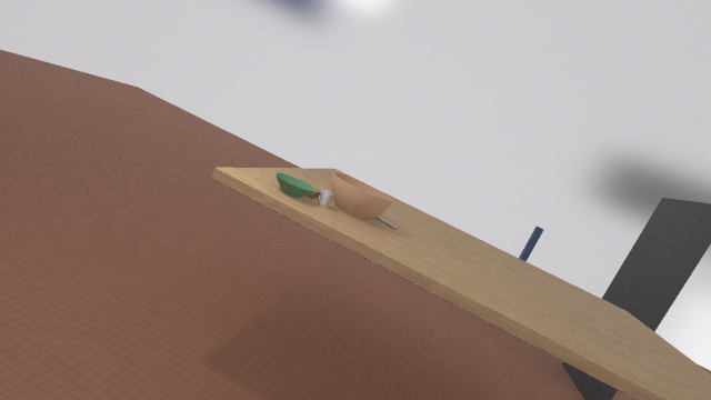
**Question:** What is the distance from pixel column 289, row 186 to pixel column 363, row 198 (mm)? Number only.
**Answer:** 200

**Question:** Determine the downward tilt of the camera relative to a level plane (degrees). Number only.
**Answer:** 9

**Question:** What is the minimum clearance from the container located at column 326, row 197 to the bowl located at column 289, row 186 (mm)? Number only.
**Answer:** 19

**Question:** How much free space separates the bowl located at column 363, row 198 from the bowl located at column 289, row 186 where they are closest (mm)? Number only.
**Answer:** 67

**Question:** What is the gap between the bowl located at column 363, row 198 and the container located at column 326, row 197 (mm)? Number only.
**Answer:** 21

